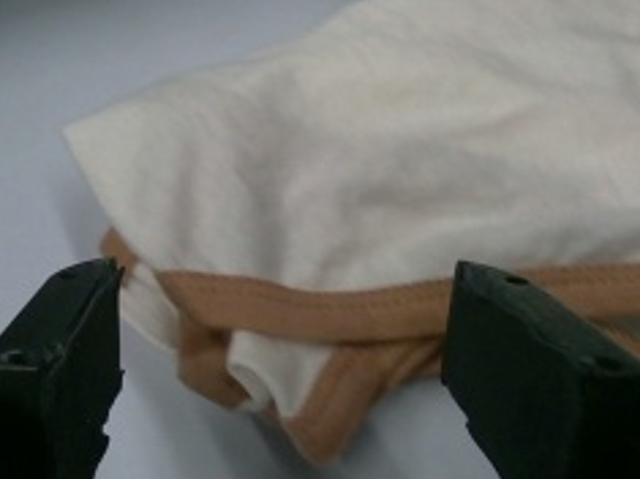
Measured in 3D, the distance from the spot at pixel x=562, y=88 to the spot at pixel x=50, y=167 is 15.9 cm.
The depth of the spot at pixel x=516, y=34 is 20.2 cm.
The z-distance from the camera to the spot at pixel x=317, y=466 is 13.2 cm.
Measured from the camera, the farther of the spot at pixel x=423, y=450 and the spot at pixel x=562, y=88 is the spot at pixel x=562, y=88.
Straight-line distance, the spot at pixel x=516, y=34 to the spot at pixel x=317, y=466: 14.9 cm.
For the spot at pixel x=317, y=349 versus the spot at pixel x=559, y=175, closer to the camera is the spot at pixel x=317, y=349.
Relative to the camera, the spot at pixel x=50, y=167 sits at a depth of 18.4 cm.
